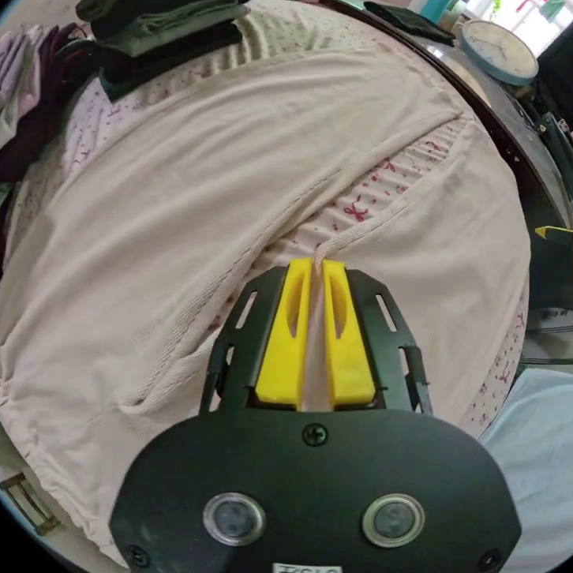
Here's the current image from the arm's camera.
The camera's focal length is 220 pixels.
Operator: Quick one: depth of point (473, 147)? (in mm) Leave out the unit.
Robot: 208
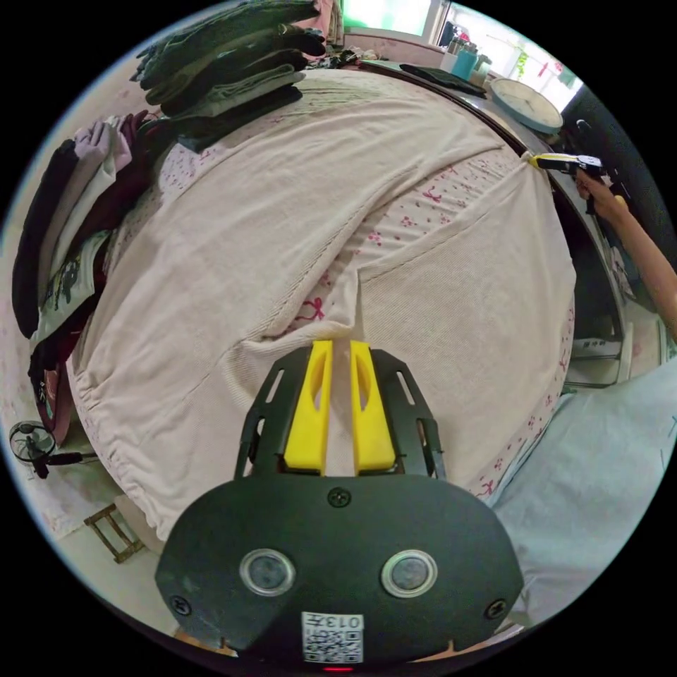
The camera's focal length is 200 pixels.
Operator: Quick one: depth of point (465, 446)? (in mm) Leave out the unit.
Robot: 152
